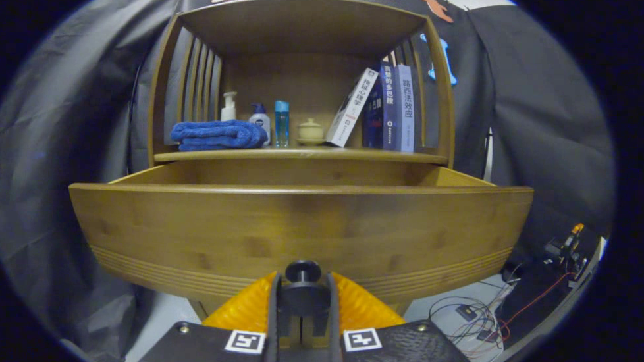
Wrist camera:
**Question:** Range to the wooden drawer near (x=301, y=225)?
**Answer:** 15.5 centimeters

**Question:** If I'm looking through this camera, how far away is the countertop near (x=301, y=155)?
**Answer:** 32.3 centimeters

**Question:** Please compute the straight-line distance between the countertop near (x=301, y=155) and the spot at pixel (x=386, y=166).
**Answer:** 20.3 centimeters

